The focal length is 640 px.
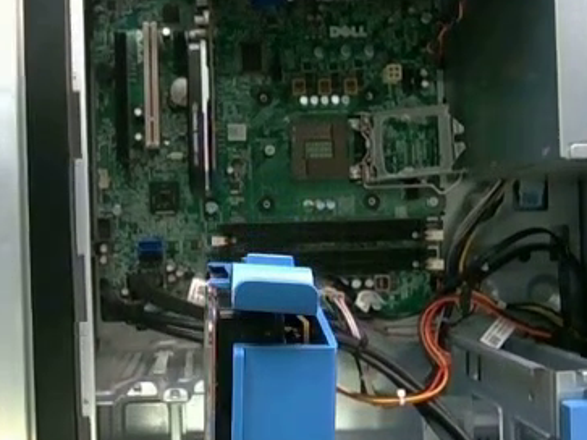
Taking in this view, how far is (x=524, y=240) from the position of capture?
48.8 cm

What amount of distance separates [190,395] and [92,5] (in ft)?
0.938

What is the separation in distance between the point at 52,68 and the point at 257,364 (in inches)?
8.43

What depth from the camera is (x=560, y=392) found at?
0.326 metres

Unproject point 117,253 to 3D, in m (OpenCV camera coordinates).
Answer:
(-0.123, 0.023, 0.435)

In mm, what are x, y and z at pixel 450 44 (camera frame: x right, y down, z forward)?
(108, -123, 466)

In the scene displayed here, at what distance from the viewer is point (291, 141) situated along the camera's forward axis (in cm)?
45.4

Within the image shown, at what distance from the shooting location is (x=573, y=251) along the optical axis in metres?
0.492

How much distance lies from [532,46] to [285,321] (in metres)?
0.281

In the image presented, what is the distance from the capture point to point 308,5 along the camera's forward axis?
46.2 centimetres

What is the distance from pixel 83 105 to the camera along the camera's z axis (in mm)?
292

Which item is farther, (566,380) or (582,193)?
(582,193)

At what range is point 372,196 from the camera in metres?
0.463

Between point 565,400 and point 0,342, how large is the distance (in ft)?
1.188

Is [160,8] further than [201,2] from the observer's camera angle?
Yes

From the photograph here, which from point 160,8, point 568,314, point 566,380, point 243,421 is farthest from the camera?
point 568,314

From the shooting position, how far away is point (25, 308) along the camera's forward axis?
1.451 ft

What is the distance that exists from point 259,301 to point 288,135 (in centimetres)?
33.6

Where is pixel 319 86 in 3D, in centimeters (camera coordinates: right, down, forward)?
(1.7, -9.2, 45.2)

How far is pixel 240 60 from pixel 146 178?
0.106m

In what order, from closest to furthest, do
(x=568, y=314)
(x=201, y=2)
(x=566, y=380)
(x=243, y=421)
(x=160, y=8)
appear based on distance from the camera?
1. (x=243, y=421)
2. (x=566, y=380)
3. (x=201, y=2)
4. (x=160, y=8)
5. (x=568, y=314)

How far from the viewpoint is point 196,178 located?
1.242 feet
